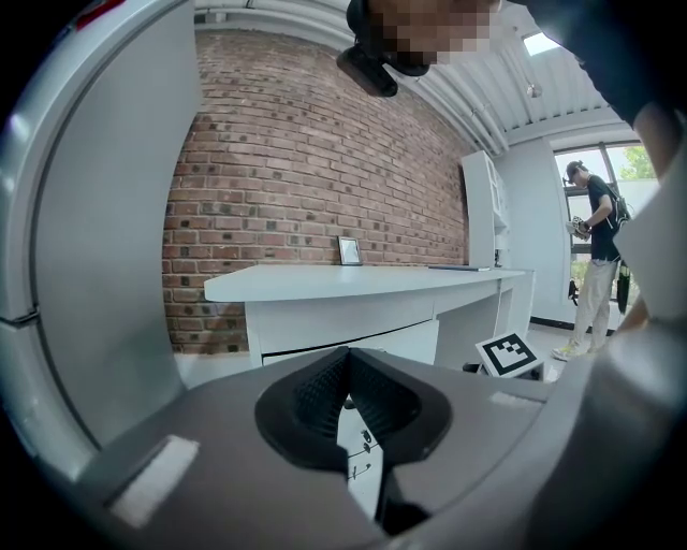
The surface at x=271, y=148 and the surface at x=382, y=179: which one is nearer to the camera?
The surface at x=271, y=148.
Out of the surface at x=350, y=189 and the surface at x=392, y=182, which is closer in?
The surface at x=350, y=189.
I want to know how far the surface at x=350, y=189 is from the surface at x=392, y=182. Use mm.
320 millimeters.
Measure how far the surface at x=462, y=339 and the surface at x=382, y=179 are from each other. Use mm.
959 millimeters.
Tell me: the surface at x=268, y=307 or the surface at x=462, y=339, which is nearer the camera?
The surface at x=268, y=307.
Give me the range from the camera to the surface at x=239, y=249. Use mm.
572 millimeters.
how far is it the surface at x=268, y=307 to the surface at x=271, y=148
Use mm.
763 millimeters.
